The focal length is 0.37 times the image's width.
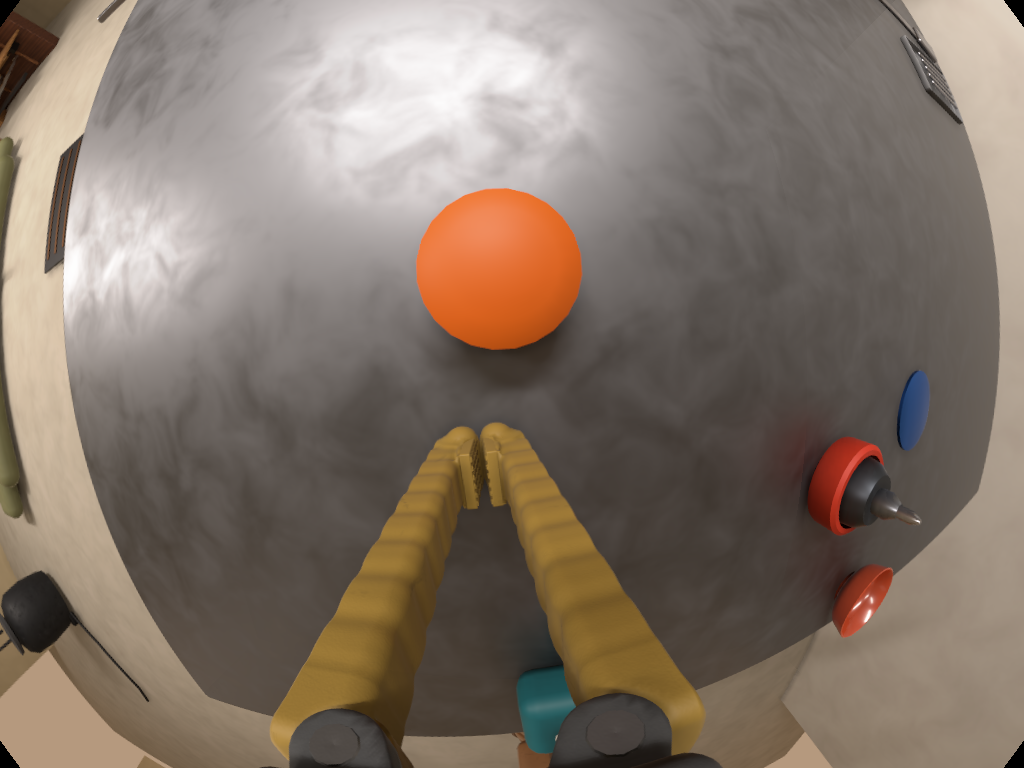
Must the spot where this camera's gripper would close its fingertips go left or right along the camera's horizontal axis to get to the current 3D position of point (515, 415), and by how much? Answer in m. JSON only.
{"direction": "right", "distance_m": 0.021}

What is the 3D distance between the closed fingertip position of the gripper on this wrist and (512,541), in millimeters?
79

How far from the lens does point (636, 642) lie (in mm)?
61

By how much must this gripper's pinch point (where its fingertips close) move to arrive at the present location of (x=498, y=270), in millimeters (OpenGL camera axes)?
(12, 103, 44)

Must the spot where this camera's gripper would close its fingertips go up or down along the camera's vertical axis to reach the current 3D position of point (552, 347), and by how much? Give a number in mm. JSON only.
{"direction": "up", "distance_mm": 70}

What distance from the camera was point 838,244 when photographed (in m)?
0.247

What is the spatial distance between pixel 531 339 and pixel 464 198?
86mm

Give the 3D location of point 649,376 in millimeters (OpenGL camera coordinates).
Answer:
(96, 5, -250)

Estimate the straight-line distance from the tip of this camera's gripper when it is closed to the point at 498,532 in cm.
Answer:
6.9

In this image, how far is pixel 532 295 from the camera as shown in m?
0.187

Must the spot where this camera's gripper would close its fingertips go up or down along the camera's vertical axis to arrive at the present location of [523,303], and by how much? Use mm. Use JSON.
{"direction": "up", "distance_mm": 87}

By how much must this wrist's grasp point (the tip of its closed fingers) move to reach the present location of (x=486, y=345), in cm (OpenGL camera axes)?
(0.5, 6.7, 3.0)

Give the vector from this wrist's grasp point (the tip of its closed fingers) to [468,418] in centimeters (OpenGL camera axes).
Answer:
(-1.0, 2.4, -1.7)

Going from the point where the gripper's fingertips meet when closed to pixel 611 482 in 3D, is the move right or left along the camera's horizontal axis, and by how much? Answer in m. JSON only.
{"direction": "right", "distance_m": 0.091}

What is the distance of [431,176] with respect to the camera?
219 mm

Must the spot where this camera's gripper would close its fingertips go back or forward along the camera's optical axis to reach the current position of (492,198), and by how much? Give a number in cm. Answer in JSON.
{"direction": "back", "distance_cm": 4.6}

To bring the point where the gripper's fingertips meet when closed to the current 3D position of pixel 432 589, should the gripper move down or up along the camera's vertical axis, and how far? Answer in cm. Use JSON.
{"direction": "down", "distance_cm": 2.3}

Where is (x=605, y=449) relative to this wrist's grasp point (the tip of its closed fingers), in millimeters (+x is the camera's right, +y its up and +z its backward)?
(84, 0, -27)

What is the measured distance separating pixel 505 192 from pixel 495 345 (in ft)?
0.276

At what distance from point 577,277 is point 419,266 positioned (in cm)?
8.5
